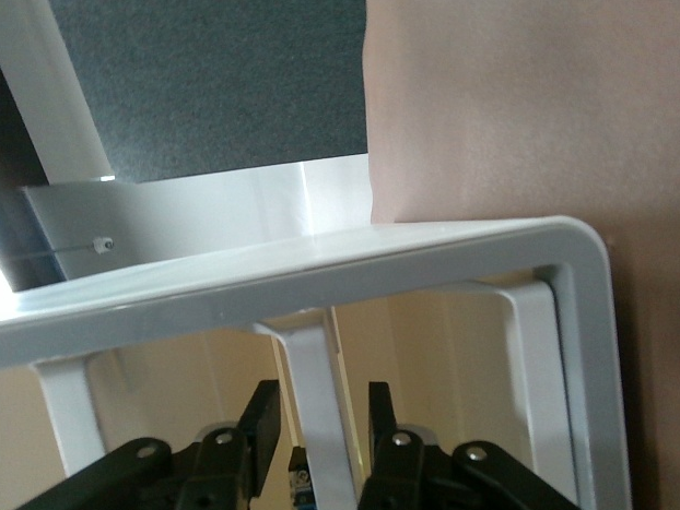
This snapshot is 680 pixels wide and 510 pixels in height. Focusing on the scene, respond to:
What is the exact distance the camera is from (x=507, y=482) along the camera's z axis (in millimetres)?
96

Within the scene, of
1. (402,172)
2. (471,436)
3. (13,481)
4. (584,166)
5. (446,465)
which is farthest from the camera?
(402,172)

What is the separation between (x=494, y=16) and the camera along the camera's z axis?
0.578 feet

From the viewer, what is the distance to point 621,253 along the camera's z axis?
4.80 inches

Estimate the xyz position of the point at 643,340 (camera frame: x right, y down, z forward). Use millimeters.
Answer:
(87, 24, 118)

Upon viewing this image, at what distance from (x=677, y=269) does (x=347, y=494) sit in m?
0.108

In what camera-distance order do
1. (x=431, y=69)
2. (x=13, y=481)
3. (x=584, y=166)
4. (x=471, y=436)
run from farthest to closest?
(x=431, y=69) > (x=471, y=436) > (x=13, y=481) > (x=584, y=166)

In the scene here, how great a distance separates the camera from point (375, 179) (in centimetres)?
51.7

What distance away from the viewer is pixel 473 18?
195mm

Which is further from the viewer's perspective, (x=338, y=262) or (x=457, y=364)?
(x=457, y=364)

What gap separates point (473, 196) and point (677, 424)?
0.138m

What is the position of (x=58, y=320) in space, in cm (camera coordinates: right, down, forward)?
(-7.4, 1.7, 11.2)

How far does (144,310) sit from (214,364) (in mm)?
100

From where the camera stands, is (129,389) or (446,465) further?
(129,389)

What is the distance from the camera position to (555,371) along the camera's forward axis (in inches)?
4.86

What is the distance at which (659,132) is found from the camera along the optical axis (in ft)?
0.339

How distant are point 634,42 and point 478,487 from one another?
119mm

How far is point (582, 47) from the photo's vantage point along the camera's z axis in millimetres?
126

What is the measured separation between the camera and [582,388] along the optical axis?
120mm

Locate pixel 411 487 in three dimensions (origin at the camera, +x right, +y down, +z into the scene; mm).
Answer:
(15, 49, 89)

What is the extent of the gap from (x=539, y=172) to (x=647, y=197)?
5.2 cm

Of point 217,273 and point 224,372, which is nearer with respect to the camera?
point 217,273

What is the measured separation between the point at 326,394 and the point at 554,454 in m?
0.073
